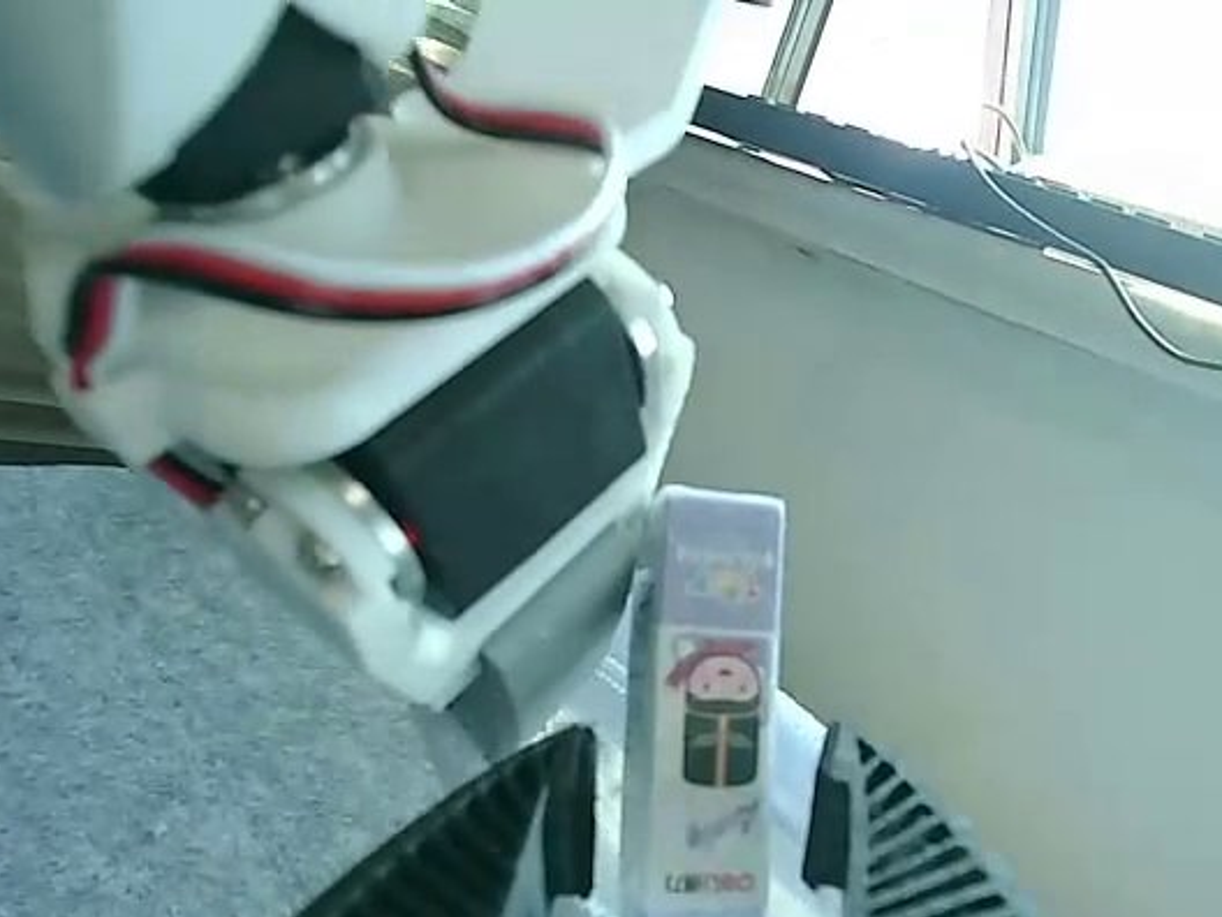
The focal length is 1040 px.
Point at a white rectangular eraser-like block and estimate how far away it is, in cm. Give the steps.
Position in the image: (707, 603)
Endpoints: (625, 730), (769, 736)
Size in the image = √((769 − 625)² + (736 − 730)²) = 144 px
Physical size ≈ 1.8 cm
Depth = focal length × physical size / size in the image = 1040 × 1.8 / 144 = 13.0 cm
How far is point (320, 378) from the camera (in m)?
0.086
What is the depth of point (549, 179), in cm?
10.0
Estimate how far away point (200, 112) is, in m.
0.081
